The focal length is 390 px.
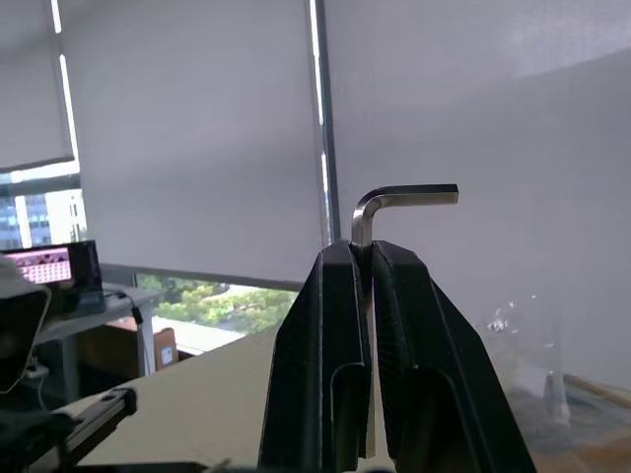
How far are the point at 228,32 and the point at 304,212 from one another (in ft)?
1.540

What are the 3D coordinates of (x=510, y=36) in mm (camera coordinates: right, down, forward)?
(305, -305, 587)

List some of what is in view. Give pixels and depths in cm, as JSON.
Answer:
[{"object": "loose hex key", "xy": [399, 202], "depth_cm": 9.8}]

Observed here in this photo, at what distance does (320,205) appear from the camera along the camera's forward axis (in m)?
0.868

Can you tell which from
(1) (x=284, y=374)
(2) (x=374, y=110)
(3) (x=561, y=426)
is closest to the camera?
(1) (x=284, y=374)

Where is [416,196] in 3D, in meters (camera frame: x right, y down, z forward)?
(0.027, -0.010, 0.098)

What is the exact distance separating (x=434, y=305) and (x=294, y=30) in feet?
2.901

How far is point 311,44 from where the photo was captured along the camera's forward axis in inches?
31.92

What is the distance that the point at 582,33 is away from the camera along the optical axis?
1.739 ft

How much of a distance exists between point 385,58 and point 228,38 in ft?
1.361

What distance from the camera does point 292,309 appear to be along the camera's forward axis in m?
0.073

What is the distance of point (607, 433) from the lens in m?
0.330

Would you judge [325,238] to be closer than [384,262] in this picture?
No

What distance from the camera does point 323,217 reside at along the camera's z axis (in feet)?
2.871

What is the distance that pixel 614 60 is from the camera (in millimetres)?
516

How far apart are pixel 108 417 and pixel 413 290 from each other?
0.185 metres

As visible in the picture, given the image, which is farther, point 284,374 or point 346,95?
point 346,95

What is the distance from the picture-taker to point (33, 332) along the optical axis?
157mm
